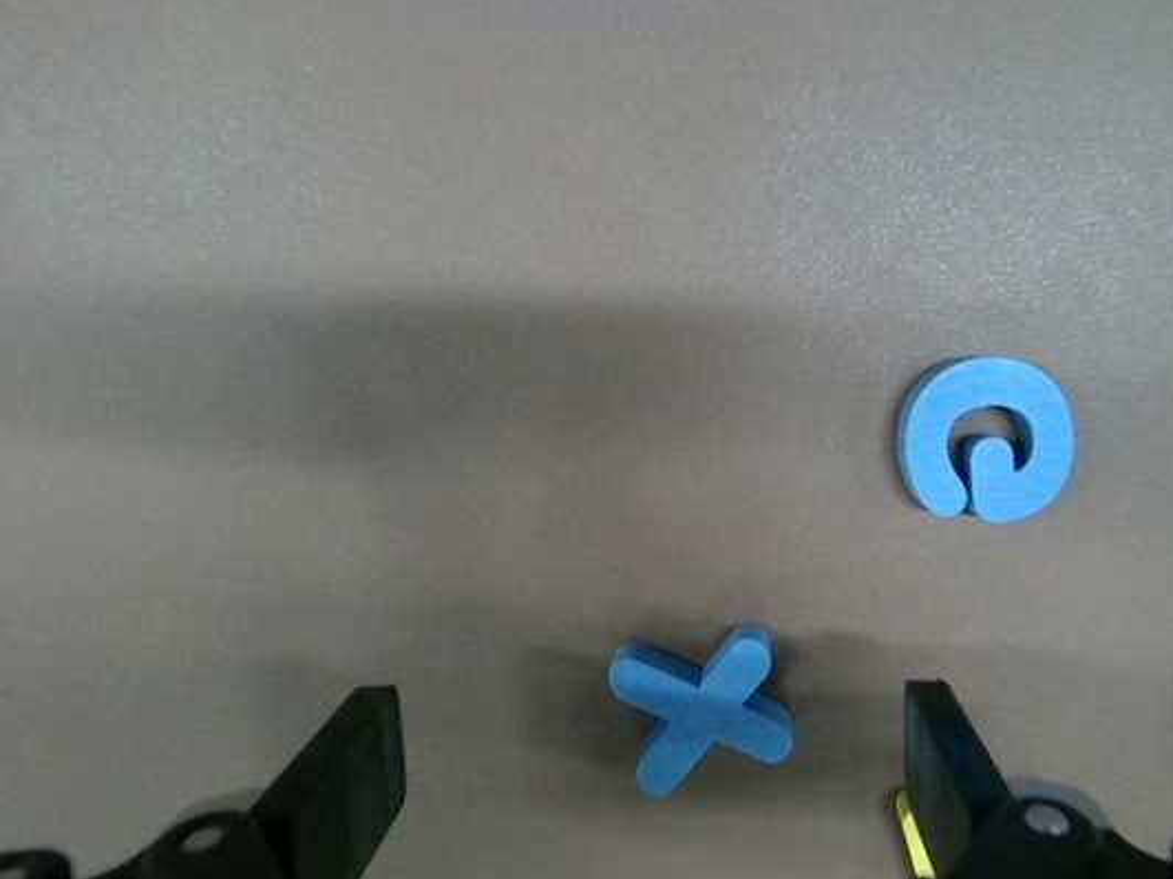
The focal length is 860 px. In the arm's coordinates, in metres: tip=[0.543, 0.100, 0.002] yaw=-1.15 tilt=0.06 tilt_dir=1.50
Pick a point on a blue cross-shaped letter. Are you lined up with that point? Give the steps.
Blue cross-shaped letter: at (710, 705)
Going straight down, the gripper lands at: (655, 698)
Gap right in the picture ≈ 0.011 m
Gap up in the picture ≈ 0.000 m
Picture right, in the arm's axes = (cos(yaw), sin(yaw)) = (cos(-1.15), sin(-1.15)) = (0.408, -0.913)
Picture up, in the arm's axes = (-sin(yaw), cos(yaw)) = (0.913, 0.408)
Move = gap right × picture right + gap up × picture up = 0.011 × (0.408, -0.913) + 0.000 × (0.913, 0.408) = (0.004, -0.010) m
Goal = tip + move = (0.543, 0.100) + (0.004, -0.010) = (0.547, 0.090) m
Length of the move = √(0.004² + (-0.010)²) = 0.011 m
Lined up (within 0.02 m)? 0.011 < 0.02, so yes
